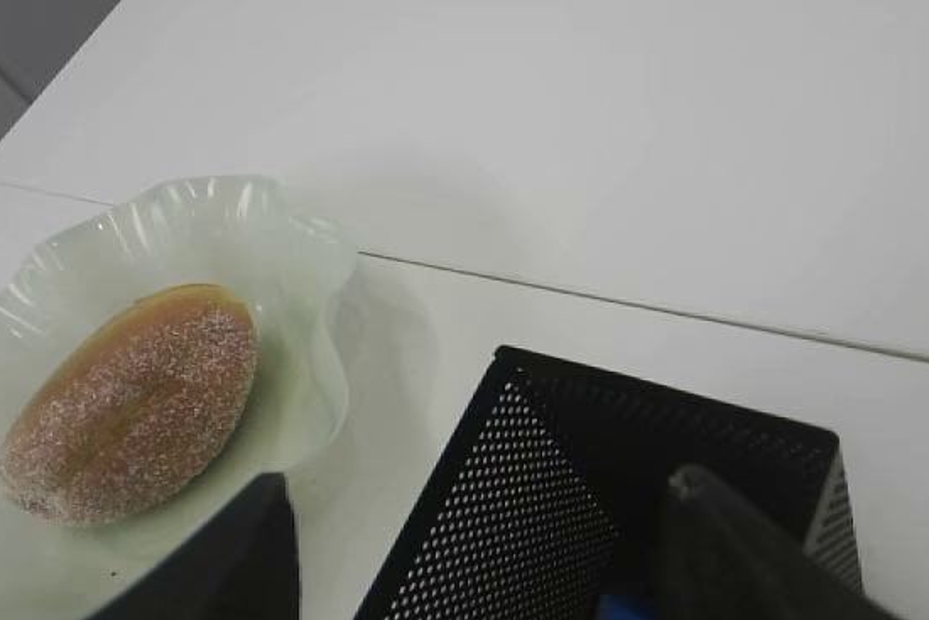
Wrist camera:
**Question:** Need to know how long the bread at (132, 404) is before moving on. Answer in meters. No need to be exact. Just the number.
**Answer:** 0.11

